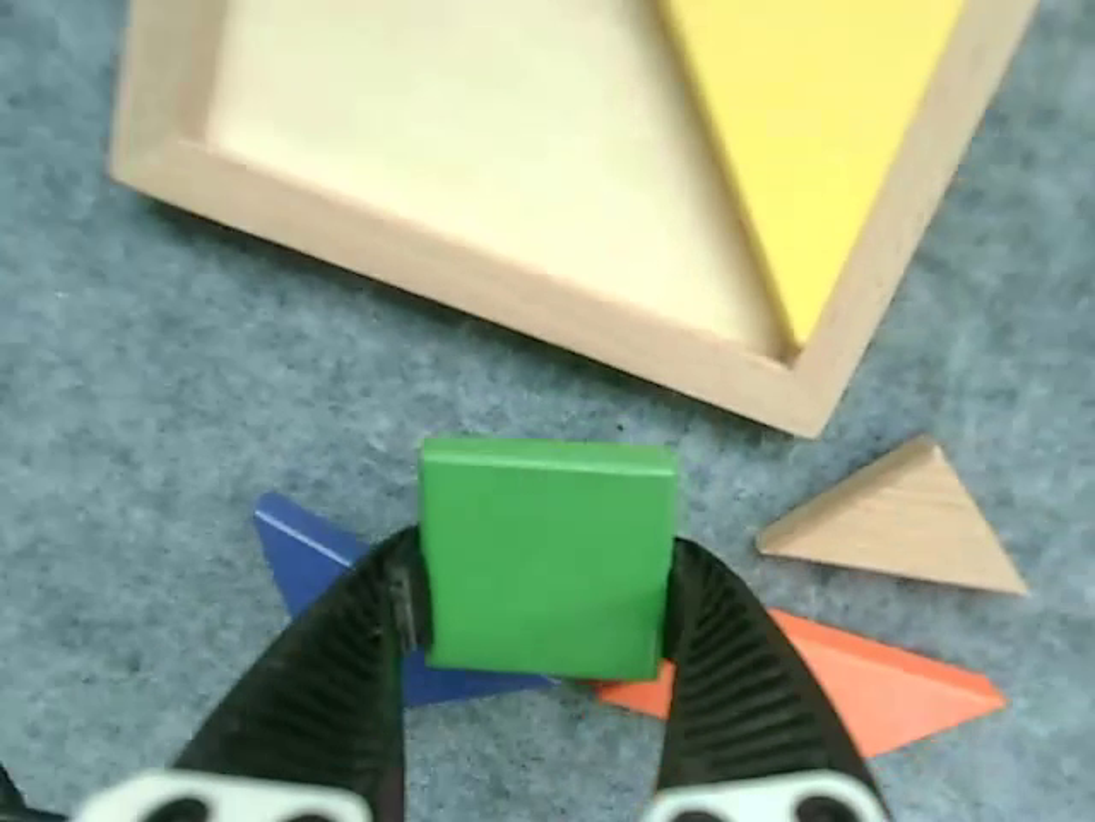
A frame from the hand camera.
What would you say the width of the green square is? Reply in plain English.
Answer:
The green square: about 0.038m.
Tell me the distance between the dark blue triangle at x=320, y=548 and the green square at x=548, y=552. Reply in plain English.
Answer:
0.048m
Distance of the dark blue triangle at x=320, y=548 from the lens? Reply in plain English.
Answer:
The dark blue triangle at x=320, y=548 sits about 0.139m away.
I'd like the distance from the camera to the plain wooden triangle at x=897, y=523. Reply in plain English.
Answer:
Its depth is about 0.132m.
